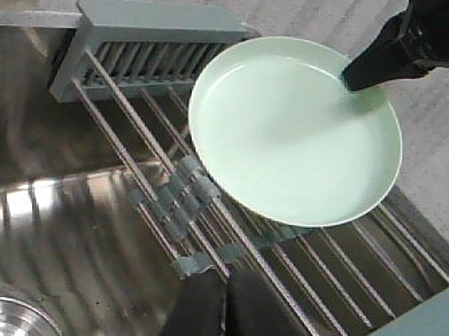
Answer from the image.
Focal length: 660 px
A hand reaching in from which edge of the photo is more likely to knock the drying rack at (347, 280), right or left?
Right.
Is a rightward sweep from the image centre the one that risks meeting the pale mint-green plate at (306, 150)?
Yes.
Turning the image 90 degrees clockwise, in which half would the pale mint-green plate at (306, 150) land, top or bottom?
Bottom.
